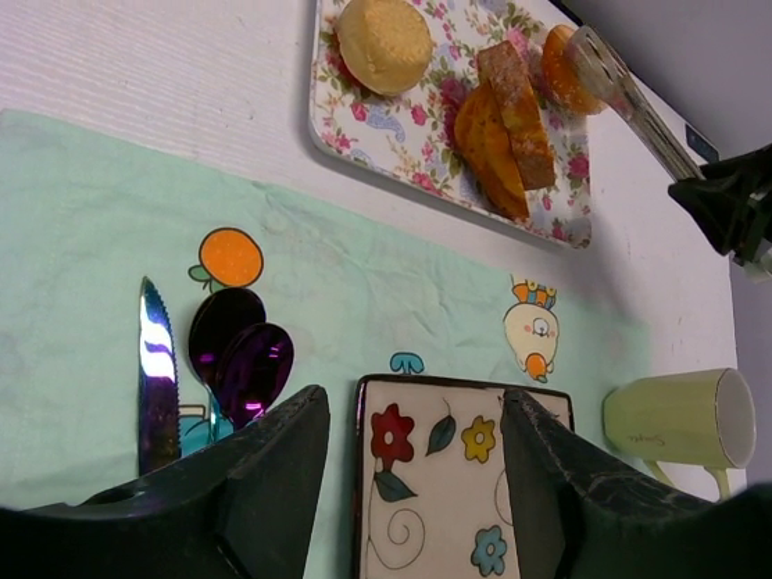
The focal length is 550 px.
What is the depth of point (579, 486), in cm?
8.0
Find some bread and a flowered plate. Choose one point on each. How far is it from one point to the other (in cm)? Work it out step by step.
Bread: at (561, 72), depth ≈ 49.5 cm
Flowered plate: at (460, 556), depth ≈ 37.2 cm
Gap in the image plane ≈ 40.4 cm
Depth gap = 49.5 - 37.2 = 12.3 cm
Distance = sqrt(gap in the image plane^2 + depth gap^2) = sqrt(40.4^2 + 12.3^2) = 42.2 cm
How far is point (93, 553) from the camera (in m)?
0.05
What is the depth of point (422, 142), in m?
0.40
